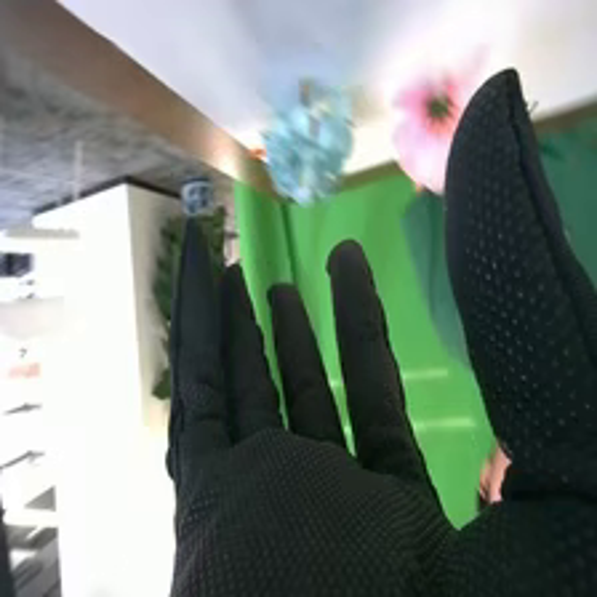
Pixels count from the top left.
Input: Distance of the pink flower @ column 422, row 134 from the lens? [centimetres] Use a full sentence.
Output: The distance between the lens and the pink flower @ column 422, row 134 is 17.1 centimetres.
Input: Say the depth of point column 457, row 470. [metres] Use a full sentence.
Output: From the lens, point column 457, row 470 is about 1.152 metres away.
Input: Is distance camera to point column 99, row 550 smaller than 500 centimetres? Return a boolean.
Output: true
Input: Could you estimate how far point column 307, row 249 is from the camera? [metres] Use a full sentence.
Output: Point column 307, row 249 has a depth from the camera of 1.276 metres.
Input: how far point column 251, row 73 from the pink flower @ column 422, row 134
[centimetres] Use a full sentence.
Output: A string stretched from point column 251, row 73 to the pink flower @ column 422, row 134 would measure 9.9 centimetres.
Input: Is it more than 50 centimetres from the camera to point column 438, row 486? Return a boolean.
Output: true
